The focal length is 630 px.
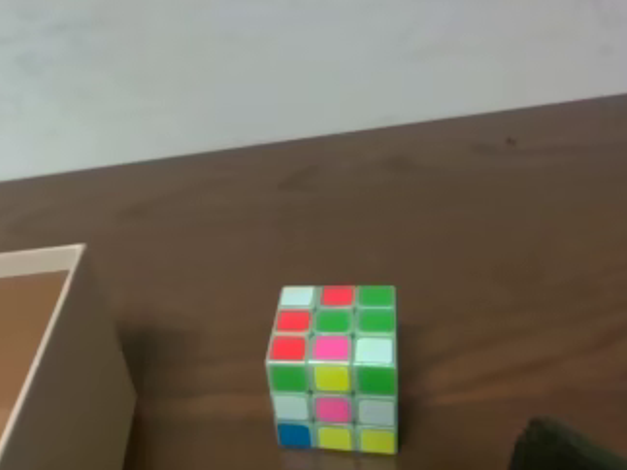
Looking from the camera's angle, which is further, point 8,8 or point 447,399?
point 8,8

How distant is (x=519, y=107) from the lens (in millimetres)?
619

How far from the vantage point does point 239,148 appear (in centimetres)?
60.9

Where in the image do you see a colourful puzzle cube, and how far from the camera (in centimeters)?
(334, 368), 27.0 centimeters

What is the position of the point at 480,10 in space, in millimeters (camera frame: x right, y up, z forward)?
(140, 193, 569)

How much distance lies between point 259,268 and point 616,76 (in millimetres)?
393

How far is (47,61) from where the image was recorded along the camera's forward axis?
54.5cm

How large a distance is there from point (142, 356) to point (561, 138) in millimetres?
387

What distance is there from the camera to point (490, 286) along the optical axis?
1.290ft

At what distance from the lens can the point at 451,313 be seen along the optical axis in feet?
1.230

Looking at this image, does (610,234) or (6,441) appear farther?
(610,234)

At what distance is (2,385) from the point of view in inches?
12.81

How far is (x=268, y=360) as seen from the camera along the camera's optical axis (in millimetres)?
274

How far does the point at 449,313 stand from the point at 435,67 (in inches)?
11.54

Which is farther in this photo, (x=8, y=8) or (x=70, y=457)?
(x=8, y=8)

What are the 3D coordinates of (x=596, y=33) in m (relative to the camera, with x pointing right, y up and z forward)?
(0.242, 0.175, 0.591)

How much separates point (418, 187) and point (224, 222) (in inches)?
6.03

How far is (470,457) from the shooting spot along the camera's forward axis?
0.292m
